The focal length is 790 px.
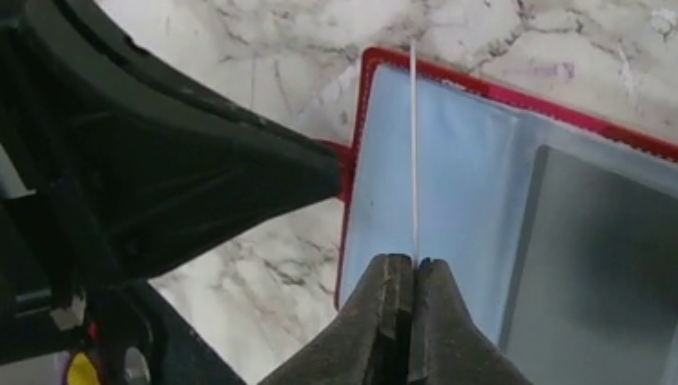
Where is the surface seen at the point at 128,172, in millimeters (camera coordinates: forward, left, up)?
(249, 62, 6)

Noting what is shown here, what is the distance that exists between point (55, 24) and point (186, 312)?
231 mm

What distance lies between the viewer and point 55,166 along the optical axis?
23.3 centimetres

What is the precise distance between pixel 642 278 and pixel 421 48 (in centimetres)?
10.9

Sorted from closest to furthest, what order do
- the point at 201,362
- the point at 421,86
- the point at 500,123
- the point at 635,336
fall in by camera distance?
the point at 635,336, the point at 500,123, the point at 421,86, the point at 201,362

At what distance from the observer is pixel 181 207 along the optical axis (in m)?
0.265

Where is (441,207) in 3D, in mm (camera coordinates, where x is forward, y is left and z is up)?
(252, -34, -5)

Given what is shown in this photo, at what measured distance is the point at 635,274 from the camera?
19.9 centimetres

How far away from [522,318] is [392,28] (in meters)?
0.109

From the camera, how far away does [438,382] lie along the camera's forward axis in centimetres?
8.6

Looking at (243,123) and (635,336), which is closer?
(635,336)

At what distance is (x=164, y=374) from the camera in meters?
0.456

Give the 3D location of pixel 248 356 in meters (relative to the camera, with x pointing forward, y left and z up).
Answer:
(0.380, 0.040, -0.076)

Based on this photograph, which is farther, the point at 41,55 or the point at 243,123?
the point at 243,123

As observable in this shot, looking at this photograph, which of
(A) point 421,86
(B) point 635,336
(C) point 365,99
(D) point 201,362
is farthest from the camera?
(D) point 201,362

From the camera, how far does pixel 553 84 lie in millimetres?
221

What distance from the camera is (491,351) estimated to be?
3.77 inches

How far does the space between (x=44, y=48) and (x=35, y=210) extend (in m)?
0.052

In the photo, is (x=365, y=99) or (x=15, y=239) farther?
(x=365, y=99)

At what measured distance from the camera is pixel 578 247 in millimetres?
212

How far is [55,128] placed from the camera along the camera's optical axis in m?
0.226

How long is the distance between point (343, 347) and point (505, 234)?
142mm

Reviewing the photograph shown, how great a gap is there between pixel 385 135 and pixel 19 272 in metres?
0.119
